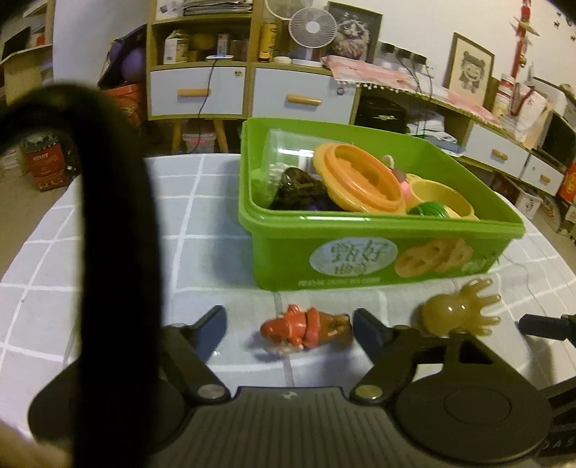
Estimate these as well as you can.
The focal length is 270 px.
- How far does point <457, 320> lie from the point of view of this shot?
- 14.5 centimetres
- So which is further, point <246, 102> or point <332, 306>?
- point <246, 102>
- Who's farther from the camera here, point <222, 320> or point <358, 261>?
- point <358, 261>
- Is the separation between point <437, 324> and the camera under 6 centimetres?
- no
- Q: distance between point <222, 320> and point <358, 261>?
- 9.1 centimetres
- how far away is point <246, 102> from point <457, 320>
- 92.2 centimetres
